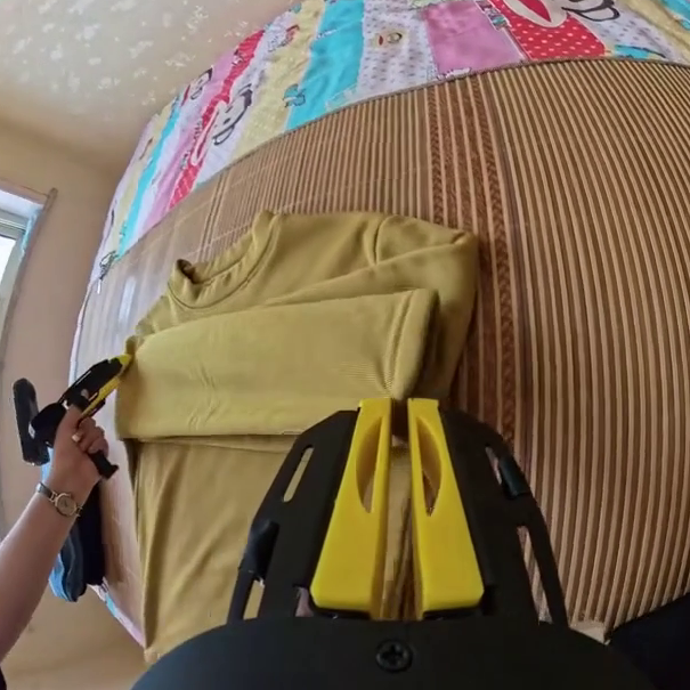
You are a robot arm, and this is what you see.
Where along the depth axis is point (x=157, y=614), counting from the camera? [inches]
12.2 in.
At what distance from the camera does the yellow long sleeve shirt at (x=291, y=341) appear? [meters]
0.237 m.
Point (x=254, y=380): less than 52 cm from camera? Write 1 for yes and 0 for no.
1
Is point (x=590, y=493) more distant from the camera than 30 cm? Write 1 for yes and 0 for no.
0
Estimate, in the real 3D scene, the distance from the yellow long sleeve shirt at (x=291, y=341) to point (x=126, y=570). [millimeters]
638 mm.
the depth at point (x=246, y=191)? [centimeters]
41.2 cm.
